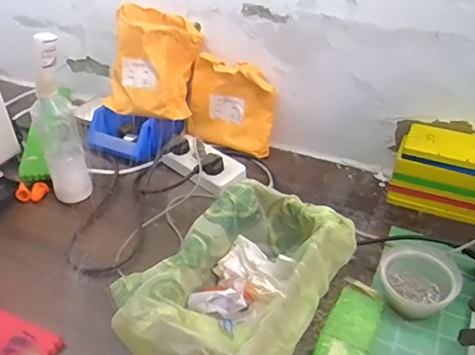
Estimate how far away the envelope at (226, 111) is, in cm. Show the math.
Opposite edges: (189, 93), (275, 115)
True span ~ 16.4 cm
Span in the image = sqrt((275 - 189)**2 + (115 - 93)**2) = 89 px
Focal length ~ 480 px
Depth = focal length * true span / span in the image = 480 * 16.4 / 89 = 88.4 cm
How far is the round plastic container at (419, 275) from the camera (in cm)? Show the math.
Opposite edges: (379, 279), (463, 279)
True span ~ 11.1 cm
Span in the image = 463 - 379 = 84 px
Depth = focal length * true span / span in the image = 480 * 11.1 / 84 = 63.4 cm
